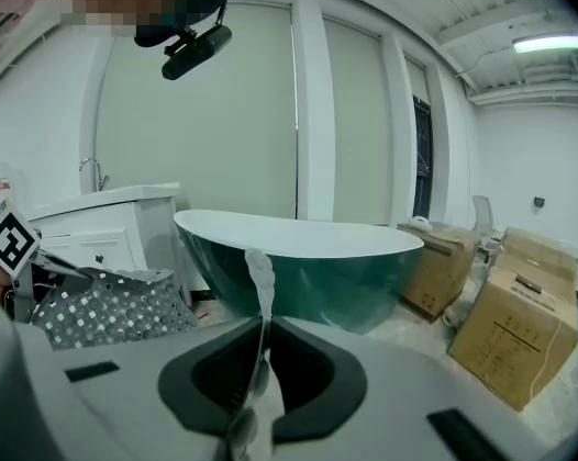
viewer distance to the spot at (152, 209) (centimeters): 60.6
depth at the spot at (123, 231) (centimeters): 45.3
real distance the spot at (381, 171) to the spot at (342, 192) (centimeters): 49.9
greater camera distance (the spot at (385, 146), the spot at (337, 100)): spot at (385, 146)
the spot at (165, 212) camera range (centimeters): 78.4
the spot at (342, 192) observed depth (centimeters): 136.7
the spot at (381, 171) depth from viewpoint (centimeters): 145.4
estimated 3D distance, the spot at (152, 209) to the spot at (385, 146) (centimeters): 186.2
